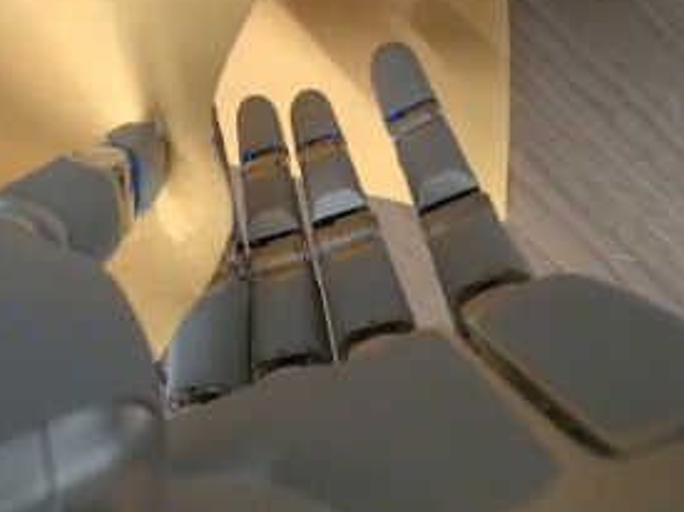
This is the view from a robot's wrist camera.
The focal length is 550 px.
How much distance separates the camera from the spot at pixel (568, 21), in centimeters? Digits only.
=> 18.0
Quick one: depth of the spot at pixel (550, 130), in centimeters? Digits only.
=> 20.3
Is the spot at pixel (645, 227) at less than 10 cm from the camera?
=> No
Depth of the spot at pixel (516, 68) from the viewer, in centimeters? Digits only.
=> 19.5
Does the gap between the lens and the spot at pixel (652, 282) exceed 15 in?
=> No
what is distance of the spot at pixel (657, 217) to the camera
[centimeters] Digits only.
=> 20.6
